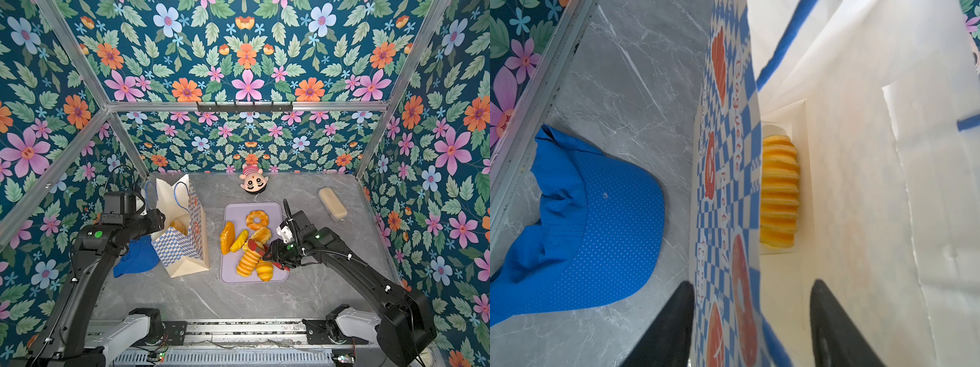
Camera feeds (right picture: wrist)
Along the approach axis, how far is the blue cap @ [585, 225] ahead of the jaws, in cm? Still 15.6 cm.
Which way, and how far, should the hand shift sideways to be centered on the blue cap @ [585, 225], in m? From here, 0.185 m to the left.
